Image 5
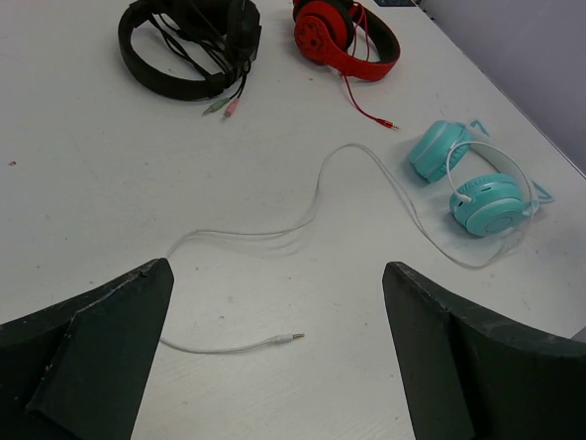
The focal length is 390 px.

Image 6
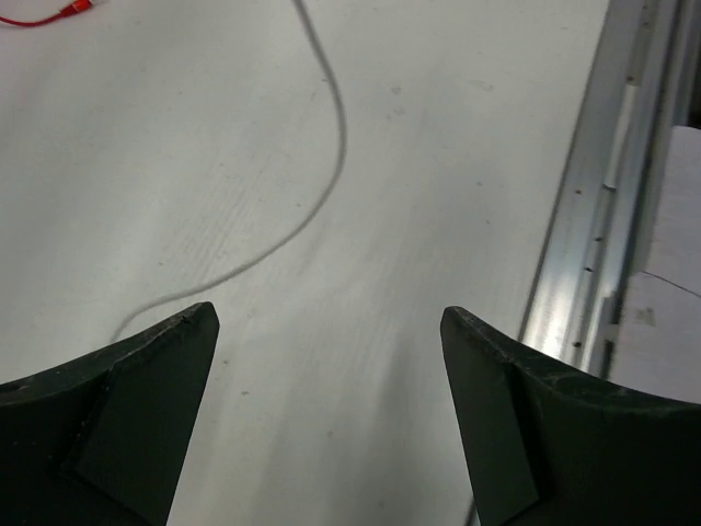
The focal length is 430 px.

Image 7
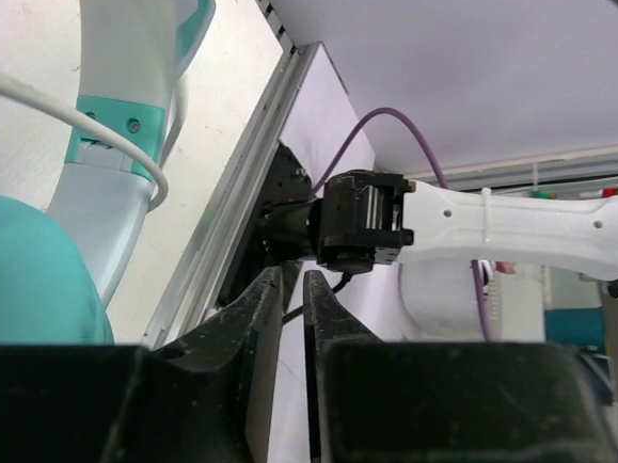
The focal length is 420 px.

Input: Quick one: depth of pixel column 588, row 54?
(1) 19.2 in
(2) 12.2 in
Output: 1
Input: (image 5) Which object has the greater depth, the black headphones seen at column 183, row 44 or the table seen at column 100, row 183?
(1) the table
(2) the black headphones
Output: 2
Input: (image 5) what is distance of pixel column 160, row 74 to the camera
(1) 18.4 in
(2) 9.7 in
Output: 1
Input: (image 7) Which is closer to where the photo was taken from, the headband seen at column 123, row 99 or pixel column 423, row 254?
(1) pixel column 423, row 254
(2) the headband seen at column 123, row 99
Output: 2
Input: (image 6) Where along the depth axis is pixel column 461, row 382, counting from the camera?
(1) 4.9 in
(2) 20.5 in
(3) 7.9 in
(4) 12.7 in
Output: 1
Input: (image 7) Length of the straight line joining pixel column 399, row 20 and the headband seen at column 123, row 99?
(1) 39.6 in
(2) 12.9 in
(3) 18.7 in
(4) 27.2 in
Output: 3
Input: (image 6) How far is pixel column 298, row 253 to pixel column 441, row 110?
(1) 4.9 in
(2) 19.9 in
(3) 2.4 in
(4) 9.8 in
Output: 1
